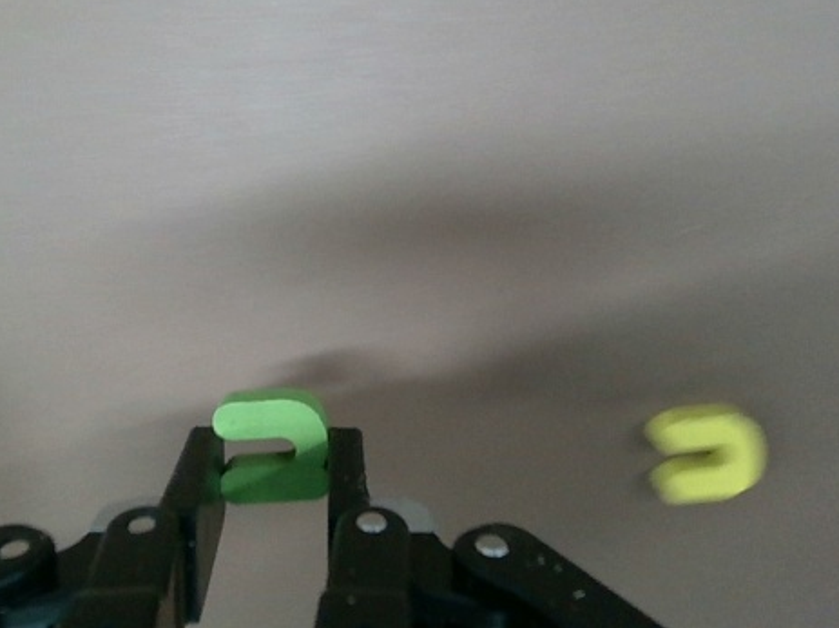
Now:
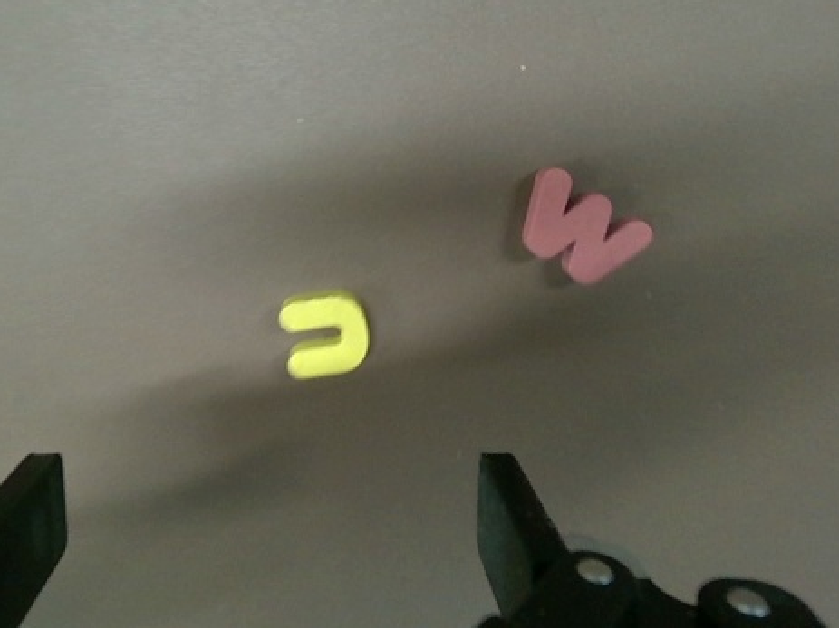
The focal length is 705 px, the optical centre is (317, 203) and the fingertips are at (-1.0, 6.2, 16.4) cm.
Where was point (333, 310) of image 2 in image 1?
[722, 429]
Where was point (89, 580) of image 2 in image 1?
out of view
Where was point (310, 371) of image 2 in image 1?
[681, 496]
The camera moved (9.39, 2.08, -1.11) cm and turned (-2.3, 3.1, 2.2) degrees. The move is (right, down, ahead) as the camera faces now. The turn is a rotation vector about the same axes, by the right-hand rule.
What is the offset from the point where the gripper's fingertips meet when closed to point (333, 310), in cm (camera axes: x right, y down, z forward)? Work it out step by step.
In image 1: (722, 429)
Lens distortion: small
Corrected for the turn = (722, 429) rotated by (2.3, -3.1, -2.2) degrees = (676, 378)
Shift in x = 676 - 333 = 343 px
Pixels from centre = 676 - 317 = 359 px
Depth = (focal length * move right - pixels from centre * move ahead) / shift = (705 * 9.39 - 359 * (-1.11)) / 343 = (6619.95 - (-398.49)) / 343 = 7018.44 / 343 = 20.5 cm
Right of the camera = (x - centre x) * depth / focal length = (333 - 317) * 20.5 / 705 = 0.5 cm
Down from the camera = (y - centre y) * depth / focal length = (310 - 203) * 20.5 / 705 = 3.1 cm
From the fingertips = (right, down, depth) - fingertips = (0.5, 3.1, 20.5) - (-1.0, 6.2, 16.4) = (1.5, -3.1, 4.1) cm
If I closed now, would that point be between the fingertips? no
